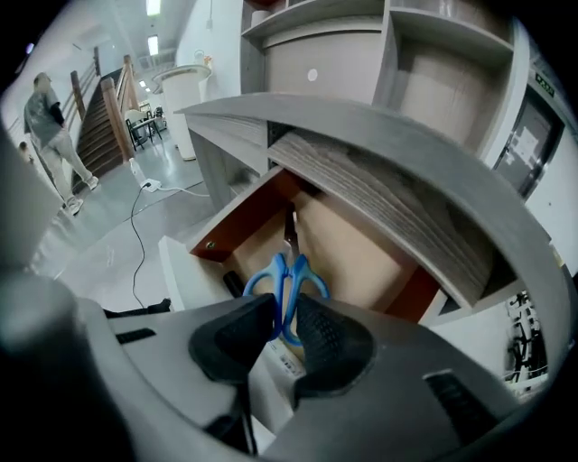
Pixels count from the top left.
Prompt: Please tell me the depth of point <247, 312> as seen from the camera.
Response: 7.2 cm

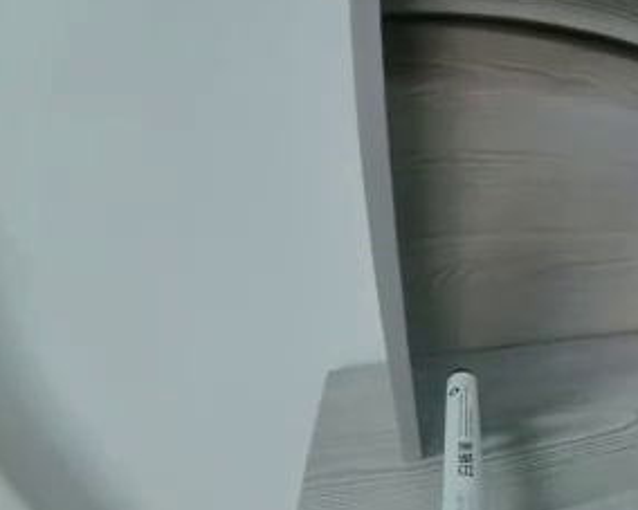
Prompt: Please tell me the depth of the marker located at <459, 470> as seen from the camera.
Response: 10.6 cm

